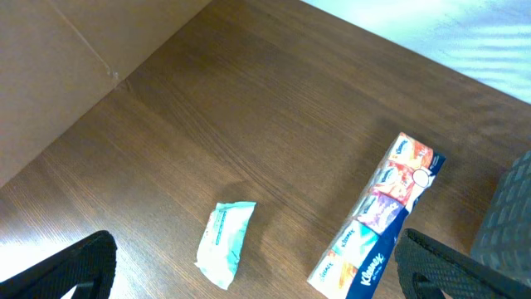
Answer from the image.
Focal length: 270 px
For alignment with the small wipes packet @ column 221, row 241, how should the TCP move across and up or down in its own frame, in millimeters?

It's 63 mm left and 216 mm down in the gripper's frame.

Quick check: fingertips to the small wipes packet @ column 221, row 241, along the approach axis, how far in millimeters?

The small wipes packet @ column 221, row 241: 219 mm.

